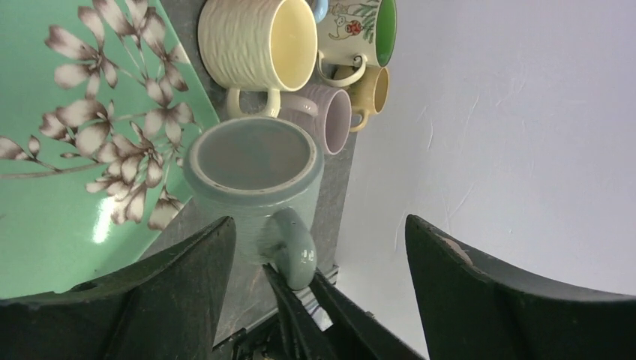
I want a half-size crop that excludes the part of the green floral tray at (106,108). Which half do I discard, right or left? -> left
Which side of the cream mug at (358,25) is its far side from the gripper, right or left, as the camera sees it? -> right
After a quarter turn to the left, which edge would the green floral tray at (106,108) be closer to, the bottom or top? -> bottom
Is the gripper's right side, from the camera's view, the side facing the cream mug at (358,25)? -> yes
